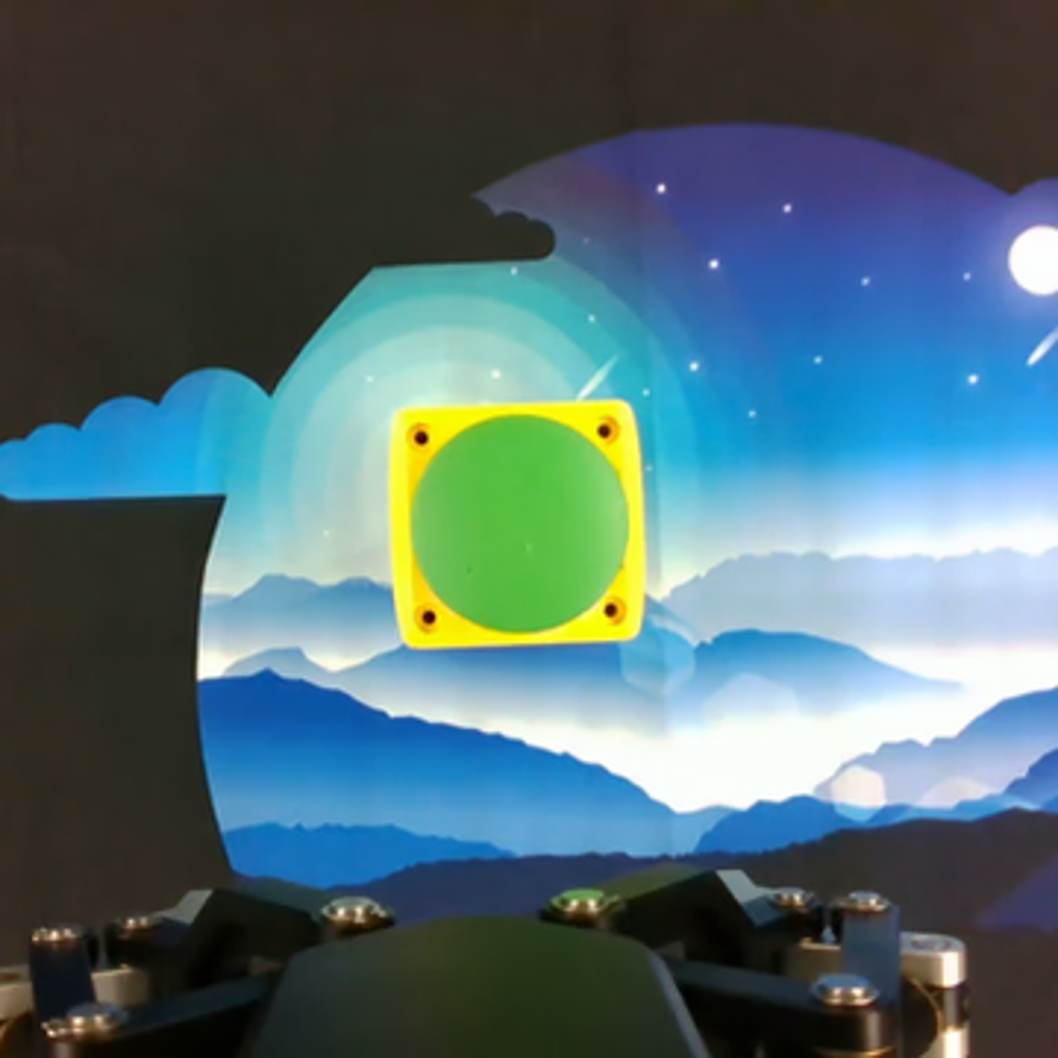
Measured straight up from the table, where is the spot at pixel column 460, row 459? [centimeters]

8.0 centimetres

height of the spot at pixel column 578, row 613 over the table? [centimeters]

8.1 centimetres

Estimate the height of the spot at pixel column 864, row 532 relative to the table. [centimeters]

0.0 centimetres

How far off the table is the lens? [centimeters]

44.3 centimetres

